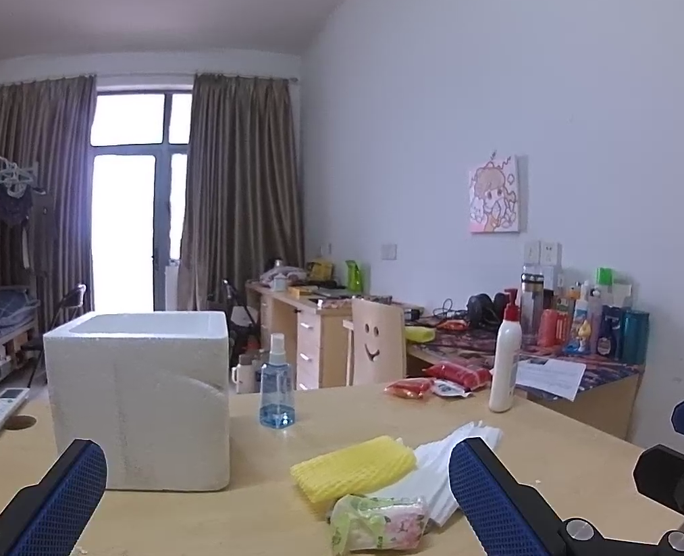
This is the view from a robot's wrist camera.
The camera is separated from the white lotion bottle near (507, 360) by 620 millimetres.
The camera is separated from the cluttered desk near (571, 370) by 864 millimetres.
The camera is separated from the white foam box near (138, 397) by 329 millimetres.
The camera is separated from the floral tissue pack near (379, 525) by 283 millimetres.
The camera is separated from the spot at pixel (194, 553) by 260 millimetres.
